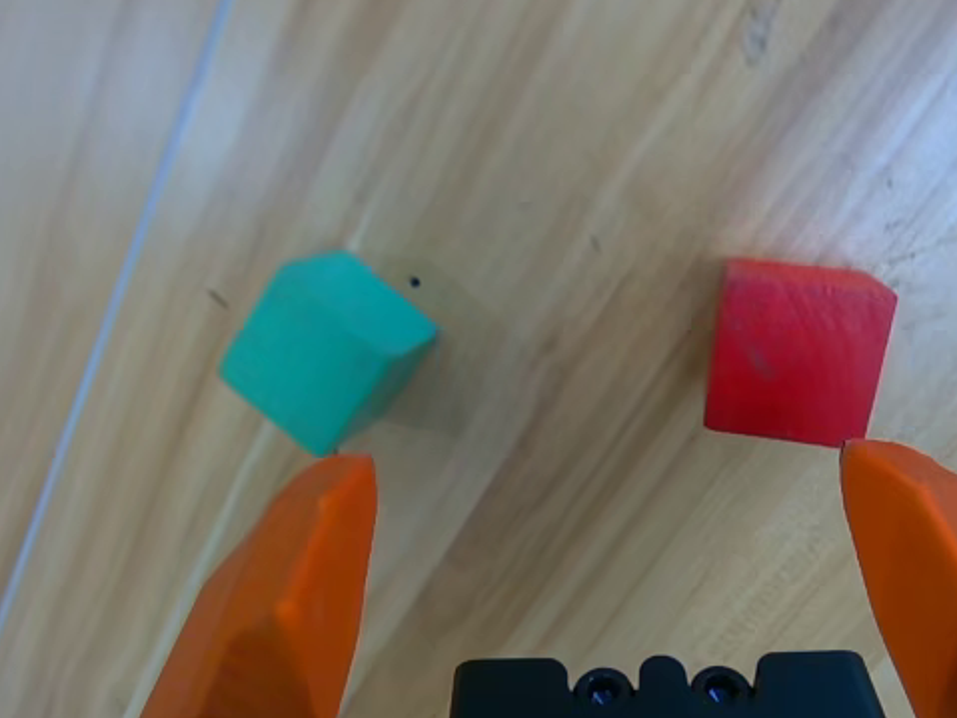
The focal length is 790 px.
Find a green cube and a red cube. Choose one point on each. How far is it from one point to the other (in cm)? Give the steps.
Green cube: pixel (326, 347), depth ≈ 21.5 cm
Red cube: pixel (798, 353), depth ≈ 19.1 cm
Difference across the image ≈ 12.2 cm
Depth difference = 21.5 − 19.1 = 2.4 cm
Distance = √(difference across the image² + depth difference²) = √(12.2² + 2.4²) = 12.4 cm
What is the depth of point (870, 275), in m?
0.219
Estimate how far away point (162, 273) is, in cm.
26.3
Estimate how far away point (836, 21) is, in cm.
20.2
